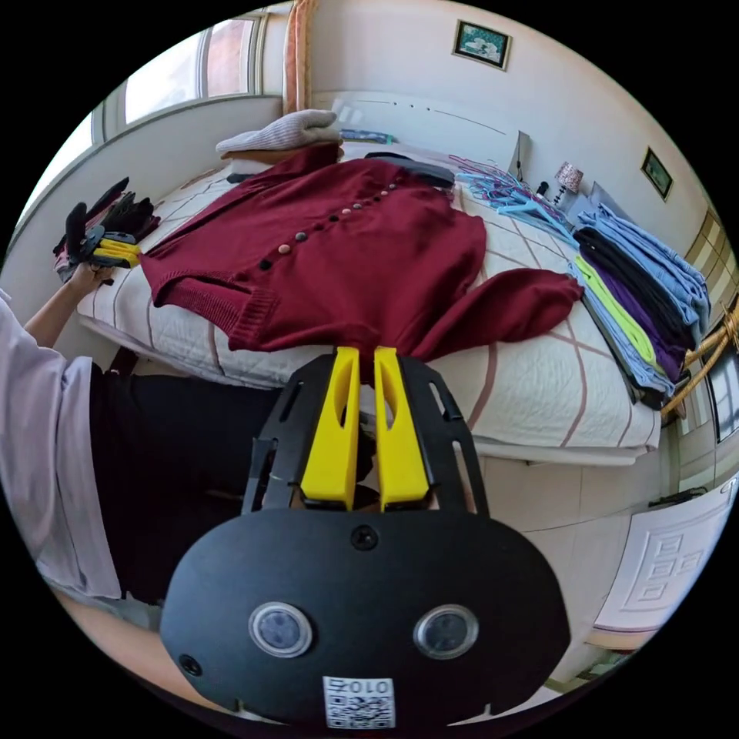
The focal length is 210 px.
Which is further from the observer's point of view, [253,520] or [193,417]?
[193,417]

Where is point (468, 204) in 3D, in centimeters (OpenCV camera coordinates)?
(29.1, -49.9, 46.4)

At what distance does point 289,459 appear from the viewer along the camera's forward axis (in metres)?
0.066

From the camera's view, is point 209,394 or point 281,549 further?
point 209,394

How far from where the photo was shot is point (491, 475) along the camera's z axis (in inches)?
27.43

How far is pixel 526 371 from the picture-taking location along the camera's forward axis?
225mm

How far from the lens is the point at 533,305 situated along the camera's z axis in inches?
9.15

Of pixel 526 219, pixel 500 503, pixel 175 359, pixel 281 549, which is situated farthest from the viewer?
pixel 500 503

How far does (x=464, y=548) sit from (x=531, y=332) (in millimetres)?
295

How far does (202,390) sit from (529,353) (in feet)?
1.370

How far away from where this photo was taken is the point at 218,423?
205 millimetres

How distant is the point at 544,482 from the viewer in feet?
2.248

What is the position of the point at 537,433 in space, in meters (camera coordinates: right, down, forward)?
(0.234, 0.077, 0.236)

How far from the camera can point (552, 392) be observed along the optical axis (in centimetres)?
22.0

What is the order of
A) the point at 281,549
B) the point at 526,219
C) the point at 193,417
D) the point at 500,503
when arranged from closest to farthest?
the point at 281,549 → the point at 193,417 → the point at 526,219 → the point at 500,503

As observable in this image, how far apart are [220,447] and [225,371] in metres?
0.117

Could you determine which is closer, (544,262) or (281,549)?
(281,549)

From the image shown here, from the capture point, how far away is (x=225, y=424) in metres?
0.207

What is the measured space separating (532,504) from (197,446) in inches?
42.77

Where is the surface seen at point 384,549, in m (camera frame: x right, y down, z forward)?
(0.004, 0.042, 0.042)

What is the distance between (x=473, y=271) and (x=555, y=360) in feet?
0.576

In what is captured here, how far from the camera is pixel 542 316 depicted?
239 millimetres

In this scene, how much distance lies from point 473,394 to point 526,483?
820 millimetres
